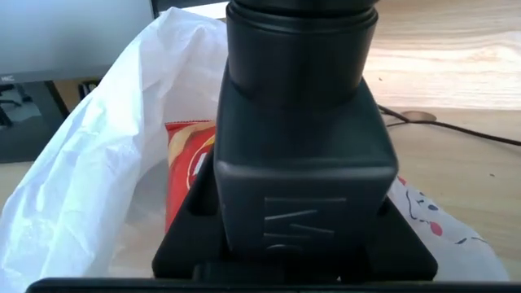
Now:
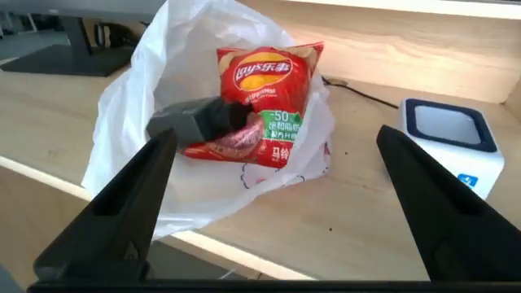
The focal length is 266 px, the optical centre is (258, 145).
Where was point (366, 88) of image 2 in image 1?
[475, 120]
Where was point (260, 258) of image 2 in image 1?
out of view
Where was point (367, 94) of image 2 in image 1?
[485, 131]
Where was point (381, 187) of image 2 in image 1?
out of view
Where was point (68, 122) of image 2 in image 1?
out of view
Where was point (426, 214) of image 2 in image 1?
on the gripper
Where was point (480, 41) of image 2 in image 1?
out of view
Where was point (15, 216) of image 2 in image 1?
out of view
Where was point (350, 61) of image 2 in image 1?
[434, 81]
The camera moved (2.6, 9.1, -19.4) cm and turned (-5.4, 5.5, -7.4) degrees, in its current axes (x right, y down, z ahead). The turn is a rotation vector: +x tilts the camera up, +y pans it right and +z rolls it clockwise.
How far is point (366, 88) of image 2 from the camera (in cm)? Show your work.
Same point in image 1: (475, 120)
Lens distortion: small
Corrected for the turn = (475, 120) rotated by (5.4, -5.5, 7.4) degrees = (440, 122)
Disparity in x = 440 - 366 = 74 px
Pixels from centre = 440 - 258 = 182 px
Depth = (focal length * move right - pixels from centre * move ahead) / disparity = (266 * 2.6 - 182 * (-19.4)) / 74 = (691.6 - (-3530.8)) / 74 = 4222.4 / 74 = 57.1 cm
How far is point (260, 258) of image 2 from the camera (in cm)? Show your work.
Same point in image 1: out of view, so can't triangulate
Depth ~ 22.8 cm
